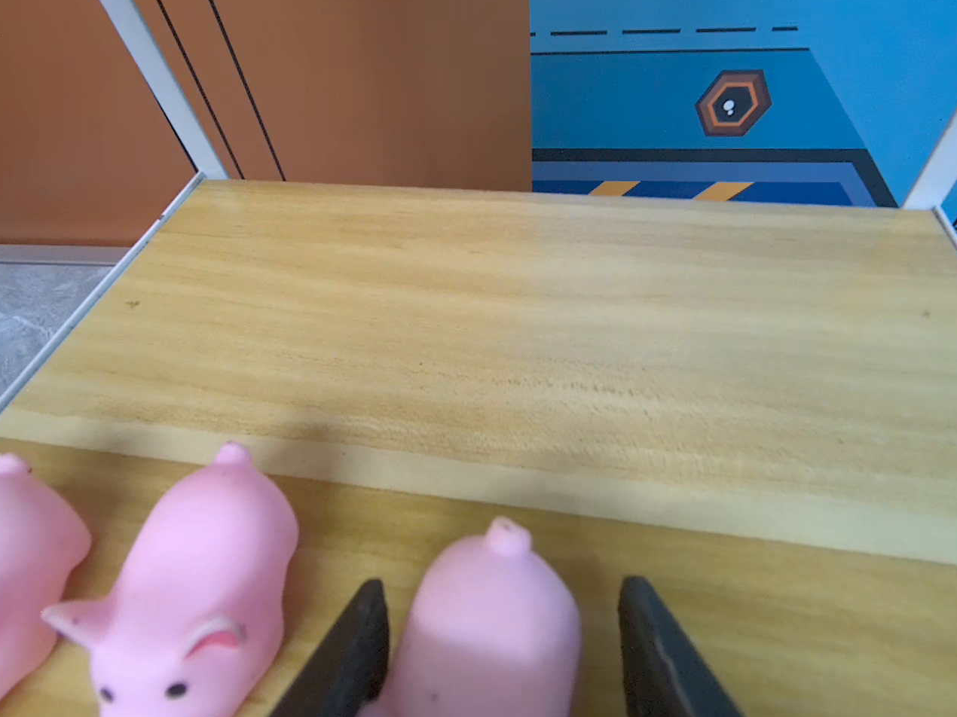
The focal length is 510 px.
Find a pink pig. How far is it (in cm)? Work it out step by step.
Position in the image: (182, 633)
Edges: (130, 550), (257, 681)
Span in the image = √((257 - 130)² + (681 - 550)²) = 182 px
Real span ≈ 3.3 cm
Distance from the camera = focal length × real span / span in the image = 510 × 3.3 / 182 = 9.2 cm
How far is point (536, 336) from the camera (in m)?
0.155
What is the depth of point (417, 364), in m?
0.151
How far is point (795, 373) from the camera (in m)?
0.142
